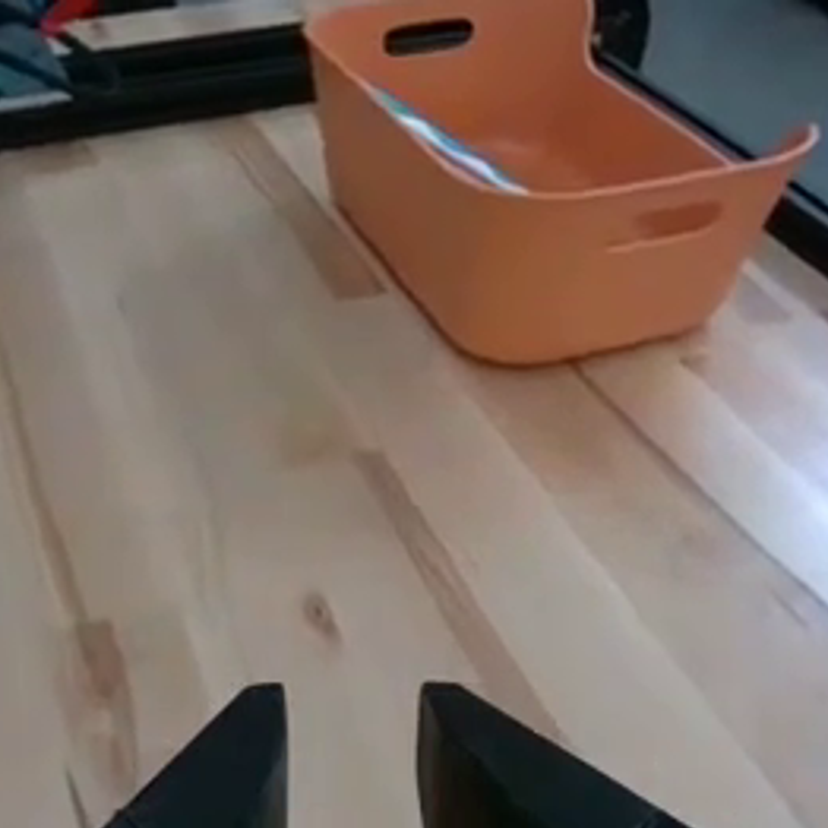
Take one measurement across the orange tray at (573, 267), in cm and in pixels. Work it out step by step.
Actual size: about 19.7 cm
Opposite edges: (314, 58), (728, 288)
Apparent size = sqrt((728 - 314)^2 + (288 - 58)^2) = 474 px
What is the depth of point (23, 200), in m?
0.51
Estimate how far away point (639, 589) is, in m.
0.32
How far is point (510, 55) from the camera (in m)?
0.50
